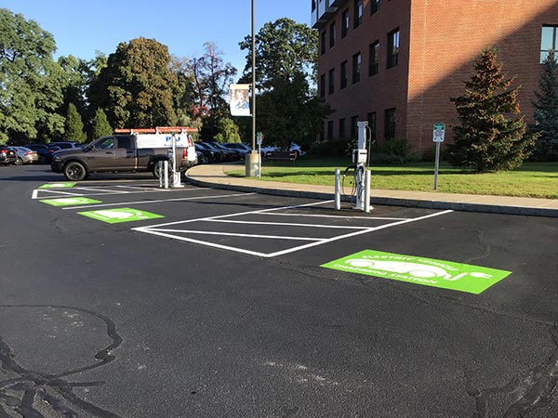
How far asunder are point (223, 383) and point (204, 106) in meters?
61.5

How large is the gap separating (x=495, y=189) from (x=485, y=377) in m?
10.8

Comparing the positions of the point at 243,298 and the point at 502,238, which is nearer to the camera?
the point at 243,298

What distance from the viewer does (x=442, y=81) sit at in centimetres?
2512

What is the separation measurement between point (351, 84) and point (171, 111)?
88.3 ft

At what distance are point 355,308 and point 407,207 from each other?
7.42 m

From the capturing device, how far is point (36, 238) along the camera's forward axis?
25.7ft

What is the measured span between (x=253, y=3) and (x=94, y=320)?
17474mm

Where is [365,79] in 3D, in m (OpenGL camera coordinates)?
(5.64, 8.51, -30.61)

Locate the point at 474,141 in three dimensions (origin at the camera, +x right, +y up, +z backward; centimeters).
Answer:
(716, 247, -1708)

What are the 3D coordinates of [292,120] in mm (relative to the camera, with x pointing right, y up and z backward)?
(899, 5923, -31125)

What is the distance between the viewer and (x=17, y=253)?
6.79 meters

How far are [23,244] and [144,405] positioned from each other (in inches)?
218

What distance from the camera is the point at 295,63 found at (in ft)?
216

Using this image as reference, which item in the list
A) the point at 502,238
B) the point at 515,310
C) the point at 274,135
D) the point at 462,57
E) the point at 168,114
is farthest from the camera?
the point at 168,114

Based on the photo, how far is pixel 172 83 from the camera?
54656 mm

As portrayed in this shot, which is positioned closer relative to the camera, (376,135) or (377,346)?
(377,346)

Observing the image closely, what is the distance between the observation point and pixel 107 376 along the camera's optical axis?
10.5ft

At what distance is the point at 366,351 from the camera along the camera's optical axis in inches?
141

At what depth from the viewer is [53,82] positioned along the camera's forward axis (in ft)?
170

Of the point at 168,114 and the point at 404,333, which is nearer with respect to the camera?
the point at 404,333

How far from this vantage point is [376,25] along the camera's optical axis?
94.2ft

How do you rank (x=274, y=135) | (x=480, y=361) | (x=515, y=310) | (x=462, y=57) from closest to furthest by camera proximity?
1. (x=480, y=361)
2. (x=515, y=310)
3. (x=462, y=57)
4. (x=274, y=135)
